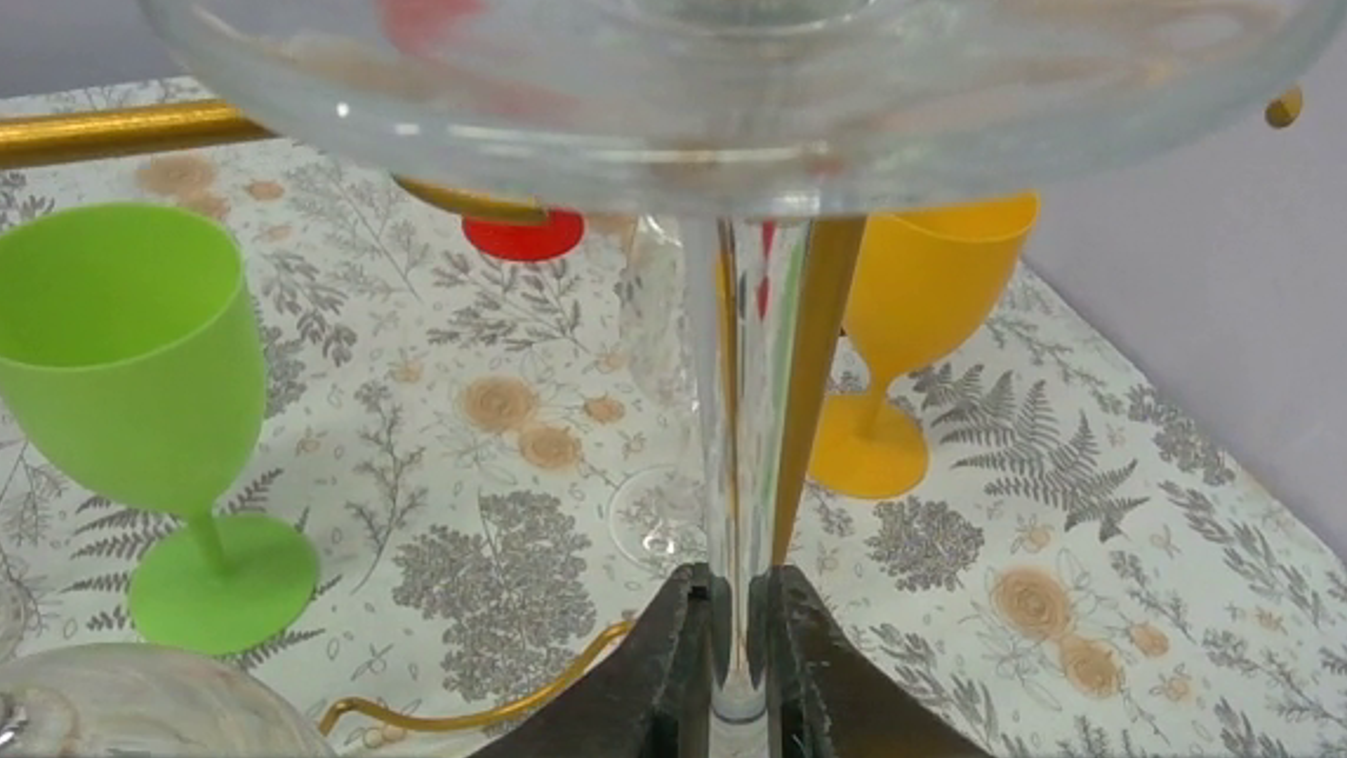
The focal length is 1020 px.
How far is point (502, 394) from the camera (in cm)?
53.9
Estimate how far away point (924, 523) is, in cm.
52.0
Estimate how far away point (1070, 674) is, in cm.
47.0
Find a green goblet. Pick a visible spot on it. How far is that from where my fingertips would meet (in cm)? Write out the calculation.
Where the fingertips would meet: pixel (739, 589), depth: about 14.9 cm
Green goblet: pixel (100, 300), depth: about 35.5 cm
Forward = object depth - fingertip depth = 35.5 - 14.9 = 20.6 cm
Right of the fingertips: about -22.6 cm
Down from the fingertips: about -7.6 cm
Distance = sqrt(forward^2 + right^2 + down^2) = sqrt(20.6^2 + (-22.6)^2 + (-7.6)^2) = 31.5 cm
